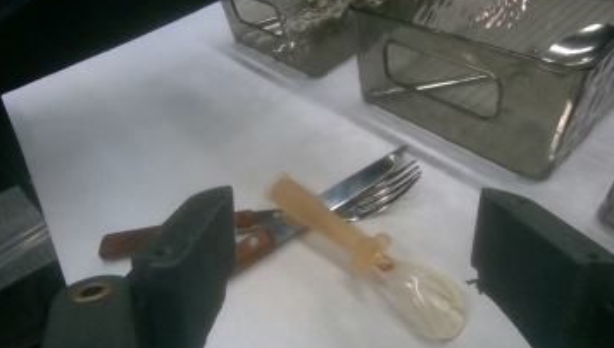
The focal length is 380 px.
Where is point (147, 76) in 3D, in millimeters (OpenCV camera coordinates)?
(-170, -104, 409)

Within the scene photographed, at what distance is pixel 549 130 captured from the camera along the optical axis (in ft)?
0.629

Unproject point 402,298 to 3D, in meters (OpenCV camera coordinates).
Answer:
(0.047, 0.061, 0.180)

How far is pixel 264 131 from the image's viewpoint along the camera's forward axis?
30.3 centimetres

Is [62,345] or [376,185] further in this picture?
[376,185]

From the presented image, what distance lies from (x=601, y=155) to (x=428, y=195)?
0.354 feet

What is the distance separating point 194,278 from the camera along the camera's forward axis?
0.234 ft

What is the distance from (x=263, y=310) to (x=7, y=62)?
3.662 feet

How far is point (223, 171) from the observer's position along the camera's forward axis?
0.912 feet

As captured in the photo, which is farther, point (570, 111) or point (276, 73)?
point (276, 73)

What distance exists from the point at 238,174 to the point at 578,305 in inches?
9.09

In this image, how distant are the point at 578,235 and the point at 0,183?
1.575 meters

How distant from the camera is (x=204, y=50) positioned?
16.82 inches

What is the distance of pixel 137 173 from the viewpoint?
297 mm

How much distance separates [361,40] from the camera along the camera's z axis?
0.262 metres

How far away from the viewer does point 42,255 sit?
1136mm

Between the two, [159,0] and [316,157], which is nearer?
[316,157]
